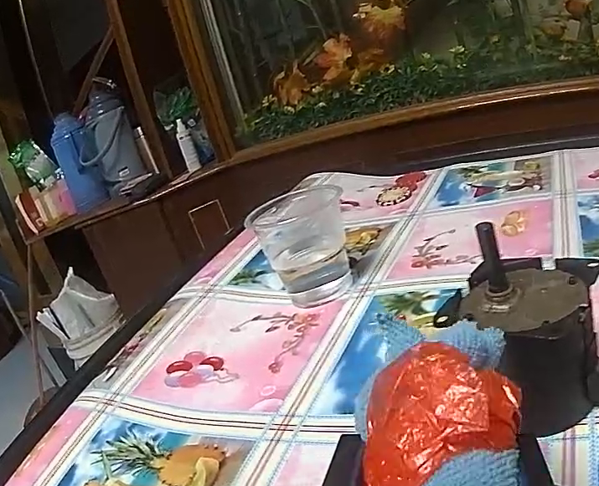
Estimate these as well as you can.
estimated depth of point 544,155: 0.548m
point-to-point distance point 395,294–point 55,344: 2.017m
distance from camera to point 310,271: 0.386m
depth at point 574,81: 1.068m
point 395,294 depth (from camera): 0.361m
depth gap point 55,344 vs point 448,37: 0.761m
